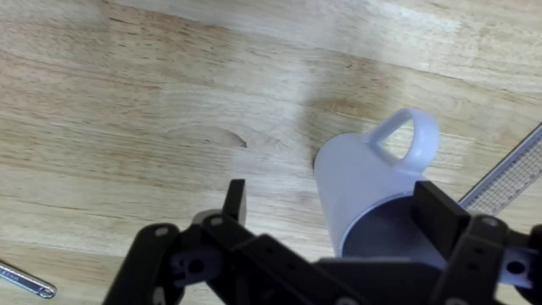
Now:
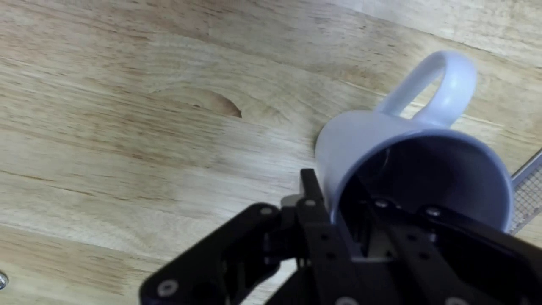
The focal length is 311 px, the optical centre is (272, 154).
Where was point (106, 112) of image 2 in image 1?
[129, 151]
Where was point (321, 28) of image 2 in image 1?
[312, 69]
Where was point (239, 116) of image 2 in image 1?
[245, 146]
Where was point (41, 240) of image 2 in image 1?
[82, 257]
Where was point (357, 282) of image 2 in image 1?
on the gripper
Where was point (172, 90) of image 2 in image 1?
[185, 128]
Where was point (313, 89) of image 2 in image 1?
[307, 120]
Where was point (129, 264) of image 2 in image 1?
hidden
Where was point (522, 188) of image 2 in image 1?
[491, 188]
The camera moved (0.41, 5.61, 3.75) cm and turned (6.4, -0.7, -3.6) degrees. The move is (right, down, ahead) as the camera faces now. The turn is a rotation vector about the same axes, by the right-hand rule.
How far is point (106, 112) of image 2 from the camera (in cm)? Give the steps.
Match in image 1: (129, 151)
Lens distortion: small
Without the rotation = (129, 151) rotated by (-6.4, 0.7, 3.6) degrees = (132, 177)
Shift in y = 177 − 112 = 65 px
Pixels from centre = 177 − 154 = 23 px
Depth = (focal length × move down − pixels from centre × move ahead) / shift = (311 × 5.61 − 23 × 3.75) / 65 = (1744.71 − 86.25) / 65 = 1658.46 / 65 = 25.5 cm
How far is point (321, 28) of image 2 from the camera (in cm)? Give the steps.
Match in image 1: (312, 69)
Lens distortion: small
Without the rotation = (312, 69) rotated by (-6.4, 0.7, 3.6) degrees = (319, 108)
Shift in y = 108 − 28 = 80 px
Pixels from centre = 108 − 154 = -46 px
Depth = (focal length × move down − pixels from centre × move ahead) / shift = (311 × 5.61 − (-46) × 3.75) / 80 = (1744.71 − (-172.5)) / 80 = 1917.21 / 80 = 24.0 cm
